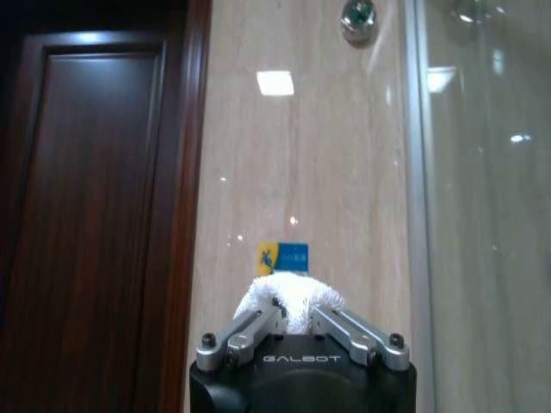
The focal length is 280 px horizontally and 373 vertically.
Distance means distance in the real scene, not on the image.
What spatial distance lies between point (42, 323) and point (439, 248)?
1.019 meters

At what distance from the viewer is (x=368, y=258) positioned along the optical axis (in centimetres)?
61.4

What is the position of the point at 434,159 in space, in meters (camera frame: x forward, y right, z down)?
(0.593, 0.327, -0.080)

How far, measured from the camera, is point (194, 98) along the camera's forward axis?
0.711 meters

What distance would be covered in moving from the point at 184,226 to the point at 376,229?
0.439m

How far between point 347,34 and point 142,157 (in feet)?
2.055

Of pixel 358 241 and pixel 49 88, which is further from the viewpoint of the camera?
pixel 49 88

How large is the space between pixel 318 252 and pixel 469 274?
11.75 inches

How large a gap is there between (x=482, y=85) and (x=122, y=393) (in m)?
1.020

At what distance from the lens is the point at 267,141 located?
2.249 ft

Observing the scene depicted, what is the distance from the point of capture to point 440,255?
0.559 metres

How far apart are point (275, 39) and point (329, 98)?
0.189 m

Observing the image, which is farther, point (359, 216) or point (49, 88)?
point (49, 88)

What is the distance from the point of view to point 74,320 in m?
0.763

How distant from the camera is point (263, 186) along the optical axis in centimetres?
66.8

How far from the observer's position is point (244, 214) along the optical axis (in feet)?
2.174

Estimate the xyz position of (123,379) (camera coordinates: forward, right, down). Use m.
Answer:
(0.721, -0.407, 0.332)

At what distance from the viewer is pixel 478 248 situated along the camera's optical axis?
55.3cm

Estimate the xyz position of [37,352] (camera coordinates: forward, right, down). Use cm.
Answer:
(75.8, -66.3, 29.3)

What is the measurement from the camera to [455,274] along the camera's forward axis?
551 millimetres
